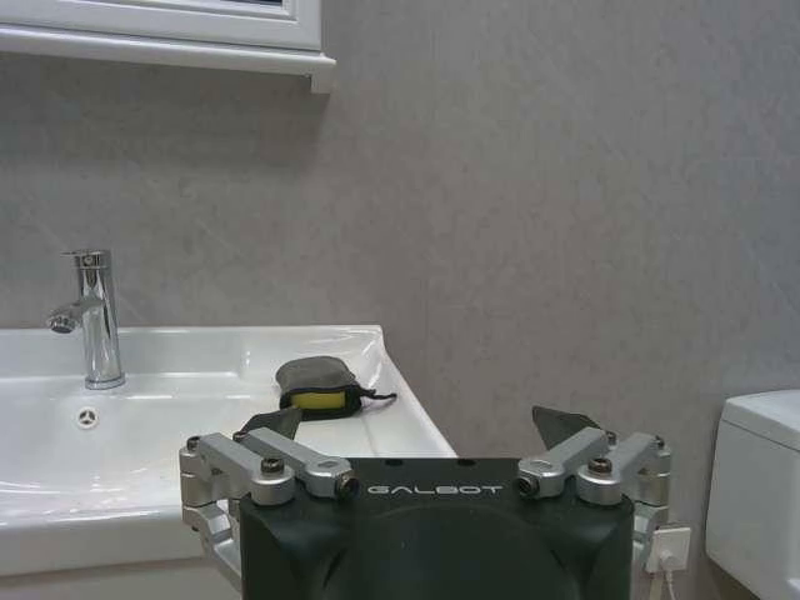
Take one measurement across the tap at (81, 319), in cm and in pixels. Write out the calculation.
Actual size: about 19.3 cm
Edges: (74, 252), (90, 388)
Size in the image = sqrt((90 - 74)^2 + (388 - 252)^2) = 137 px
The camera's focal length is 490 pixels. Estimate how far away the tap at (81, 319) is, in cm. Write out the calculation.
Depth = focal length * actual size / size in the image = 490 * 19.3 / 137 = 69.0 cm
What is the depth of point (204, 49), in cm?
61.2
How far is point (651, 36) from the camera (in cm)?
83.6
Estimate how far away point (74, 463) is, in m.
0.628
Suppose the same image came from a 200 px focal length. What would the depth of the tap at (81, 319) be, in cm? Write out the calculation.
Depth = focal length * actual size / size in the image = 200 * 19.3 / 137 = 28.2 cm
